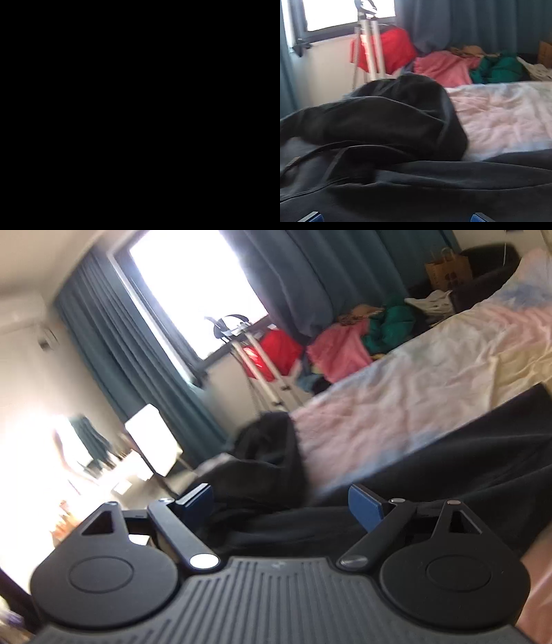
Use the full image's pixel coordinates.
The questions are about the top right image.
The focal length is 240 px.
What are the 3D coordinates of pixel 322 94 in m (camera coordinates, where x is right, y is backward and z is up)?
(-0.773, -1.869, 0.157)

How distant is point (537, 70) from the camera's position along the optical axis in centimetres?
138.3

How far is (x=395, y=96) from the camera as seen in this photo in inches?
21.30

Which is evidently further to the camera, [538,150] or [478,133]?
[478,133]

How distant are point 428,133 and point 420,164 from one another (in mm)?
78

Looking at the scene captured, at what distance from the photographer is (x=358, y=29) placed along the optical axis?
1299 millimetres

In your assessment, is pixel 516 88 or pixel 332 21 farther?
pixel 332 21

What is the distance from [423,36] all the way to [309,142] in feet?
4.67

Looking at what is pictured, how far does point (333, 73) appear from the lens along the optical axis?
1.83m

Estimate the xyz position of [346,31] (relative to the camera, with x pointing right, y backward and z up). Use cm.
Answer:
(-53.3, -174.7, 64.9)

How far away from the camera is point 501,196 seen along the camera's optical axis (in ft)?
0.83

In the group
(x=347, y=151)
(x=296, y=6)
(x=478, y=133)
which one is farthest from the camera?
(x=296, y=6)

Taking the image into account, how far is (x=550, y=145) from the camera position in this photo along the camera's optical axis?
1.317 ft

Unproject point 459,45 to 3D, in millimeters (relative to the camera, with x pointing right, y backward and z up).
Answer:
(330, -1730, 500)

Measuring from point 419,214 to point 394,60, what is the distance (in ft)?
4.17

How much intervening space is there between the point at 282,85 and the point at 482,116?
1.77 m

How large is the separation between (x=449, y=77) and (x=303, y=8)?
1335 millimetres

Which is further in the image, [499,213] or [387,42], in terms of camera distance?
[387,42]

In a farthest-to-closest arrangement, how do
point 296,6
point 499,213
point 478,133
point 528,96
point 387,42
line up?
1. point 296,6
2. point 387,42
3. point 528,96
4. point 478,133
5. point 499,213

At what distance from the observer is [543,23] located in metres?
1.68

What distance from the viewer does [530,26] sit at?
1690mm

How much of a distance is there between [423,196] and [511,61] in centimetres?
126.6

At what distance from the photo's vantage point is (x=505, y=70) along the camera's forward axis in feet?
4.26
